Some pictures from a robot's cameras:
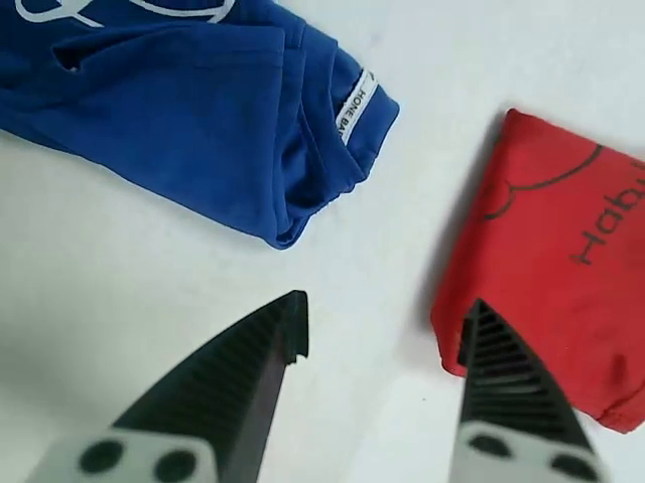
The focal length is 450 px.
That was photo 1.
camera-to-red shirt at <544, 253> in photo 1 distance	0.239 m
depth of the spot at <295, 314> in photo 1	0.123 m
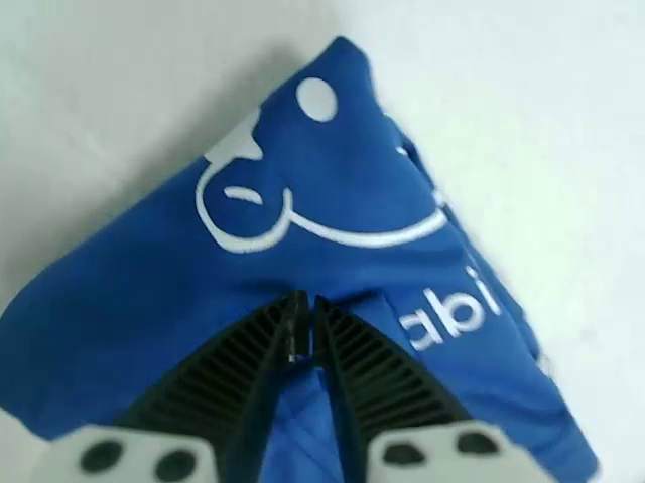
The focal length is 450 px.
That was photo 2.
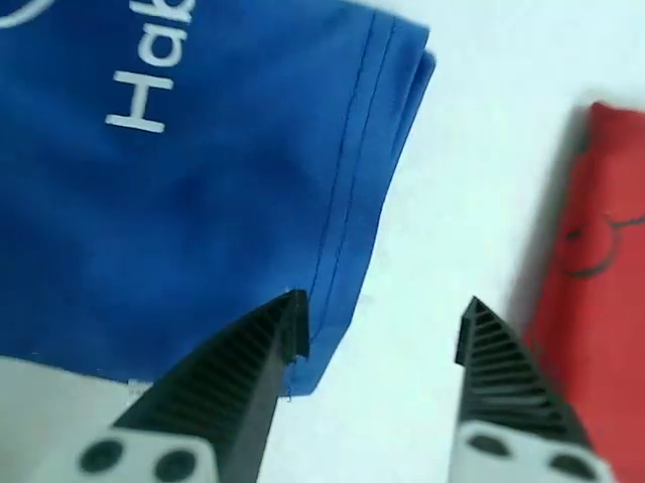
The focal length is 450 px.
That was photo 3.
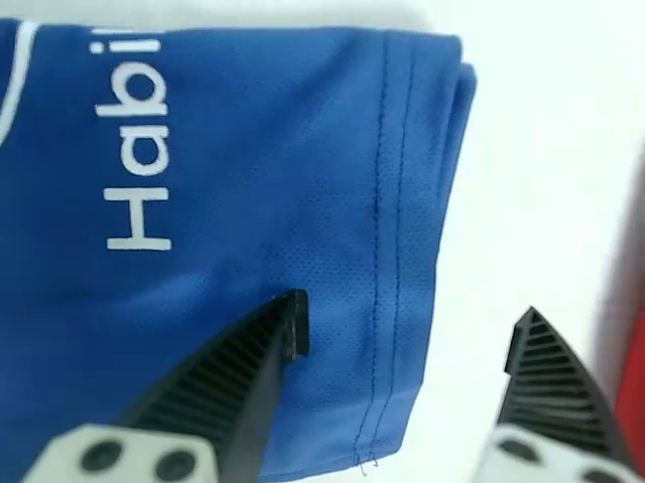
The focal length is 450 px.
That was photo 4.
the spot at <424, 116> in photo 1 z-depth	0.238 m
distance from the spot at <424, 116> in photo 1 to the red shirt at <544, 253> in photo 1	0.095 m
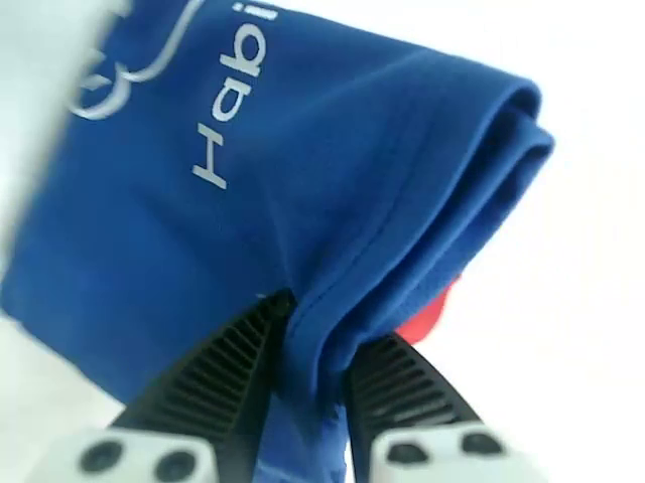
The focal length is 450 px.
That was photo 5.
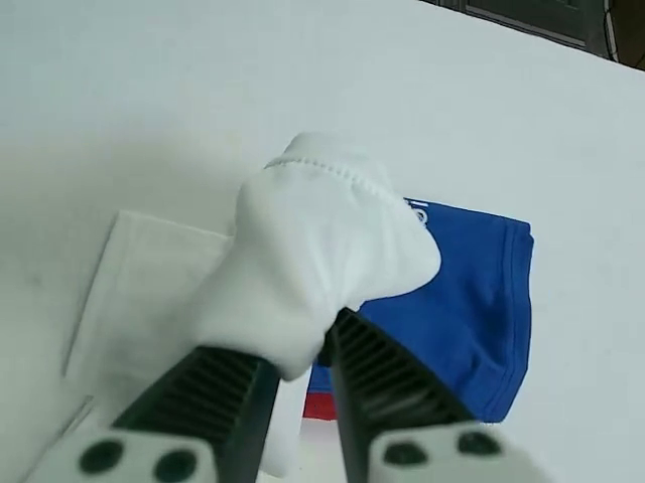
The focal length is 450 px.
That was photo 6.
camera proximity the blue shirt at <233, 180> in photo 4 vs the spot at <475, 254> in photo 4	The blue shirt at <233, 180> in photo 4
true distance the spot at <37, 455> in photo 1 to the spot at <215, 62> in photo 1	0.234 m
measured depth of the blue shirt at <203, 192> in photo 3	0.155 m
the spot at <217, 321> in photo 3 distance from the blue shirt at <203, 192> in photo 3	0.046 m
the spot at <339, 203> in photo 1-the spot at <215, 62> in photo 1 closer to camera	The spot at <215, 62> in photo 1
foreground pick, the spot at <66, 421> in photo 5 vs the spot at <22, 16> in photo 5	The spot at <22, 16> in photo 5
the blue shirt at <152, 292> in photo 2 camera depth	0.141 m
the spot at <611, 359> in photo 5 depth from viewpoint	0.296 m
